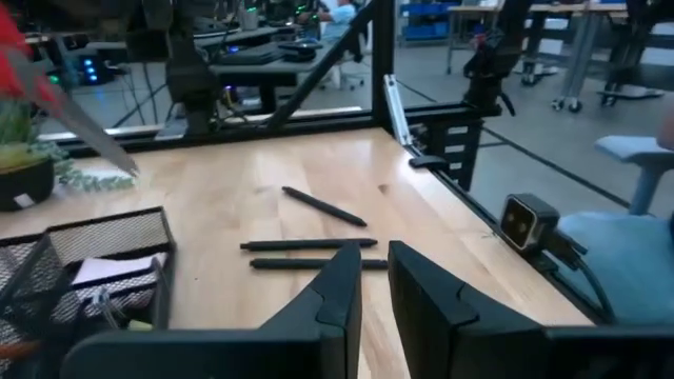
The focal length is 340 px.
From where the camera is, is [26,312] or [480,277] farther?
[480,277]

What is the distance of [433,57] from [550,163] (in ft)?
11.568

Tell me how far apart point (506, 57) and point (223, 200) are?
1.948 feet

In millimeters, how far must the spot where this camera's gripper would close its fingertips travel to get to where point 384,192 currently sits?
350

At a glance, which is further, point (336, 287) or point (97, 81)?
point (97, 81)

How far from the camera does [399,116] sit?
0.626m

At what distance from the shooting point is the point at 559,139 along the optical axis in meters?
2.713

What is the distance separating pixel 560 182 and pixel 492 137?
2.647 ft

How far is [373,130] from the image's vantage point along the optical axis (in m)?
0.680

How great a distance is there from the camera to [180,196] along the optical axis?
46.5 cm

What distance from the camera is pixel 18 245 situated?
214mm

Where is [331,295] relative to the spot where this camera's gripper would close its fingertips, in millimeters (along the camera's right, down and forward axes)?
(-12, 2, -40)

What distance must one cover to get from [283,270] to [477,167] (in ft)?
7.292

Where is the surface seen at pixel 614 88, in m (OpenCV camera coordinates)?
(2.659, -1.009, 3.264)

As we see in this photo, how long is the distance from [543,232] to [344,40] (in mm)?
463

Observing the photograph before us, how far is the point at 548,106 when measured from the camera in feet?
11.462

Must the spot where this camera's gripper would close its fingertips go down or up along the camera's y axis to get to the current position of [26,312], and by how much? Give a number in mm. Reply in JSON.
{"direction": "down", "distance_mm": 47}

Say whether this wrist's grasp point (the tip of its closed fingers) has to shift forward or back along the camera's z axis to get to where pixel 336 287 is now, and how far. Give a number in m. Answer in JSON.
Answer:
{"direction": "back", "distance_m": 0.037}

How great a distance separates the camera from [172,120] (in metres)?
0.694

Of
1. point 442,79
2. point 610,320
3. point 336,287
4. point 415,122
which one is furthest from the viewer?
point 442,79

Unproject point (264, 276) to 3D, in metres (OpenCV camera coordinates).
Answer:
(-0.070, 0.078, 0.319)

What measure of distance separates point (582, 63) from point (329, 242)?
3920mm

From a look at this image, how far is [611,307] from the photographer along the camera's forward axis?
270mm

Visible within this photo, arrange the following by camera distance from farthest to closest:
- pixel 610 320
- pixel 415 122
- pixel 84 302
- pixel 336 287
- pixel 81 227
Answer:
1. pixel 415 122
2. pixel 81 227
3. pixel 610 320
4. pixel 84 302
5. pixel 336 287

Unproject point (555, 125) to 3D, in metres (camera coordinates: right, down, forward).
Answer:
(1.905, -0.595, 2.986)

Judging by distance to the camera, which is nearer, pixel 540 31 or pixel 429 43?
pixel 540 31

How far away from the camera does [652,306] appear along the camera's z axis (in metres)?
0.513
